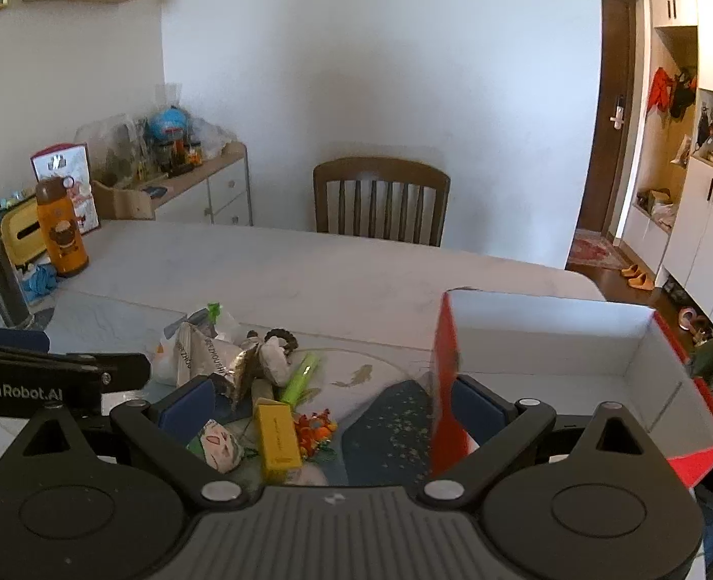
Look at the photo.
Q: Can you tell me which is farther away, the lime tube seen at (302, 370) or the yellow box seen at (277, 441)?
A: The lime tube.
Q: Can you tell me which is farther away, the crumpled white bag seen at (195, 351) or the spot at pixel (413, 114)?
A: The spot at pixel (413, 114).
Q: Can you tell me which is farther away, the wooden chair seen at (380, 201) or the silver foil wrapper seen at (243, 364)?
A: The wooden chair.
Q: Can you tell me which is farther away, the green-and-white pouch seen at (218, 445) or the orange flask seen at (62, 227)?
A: The orange flask.
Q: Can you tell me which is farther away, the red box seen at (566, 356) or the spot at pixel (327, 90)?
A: The spot at pixel (327, 90).
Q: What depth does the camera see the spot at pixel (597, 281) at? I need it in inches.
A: 84.7 in.
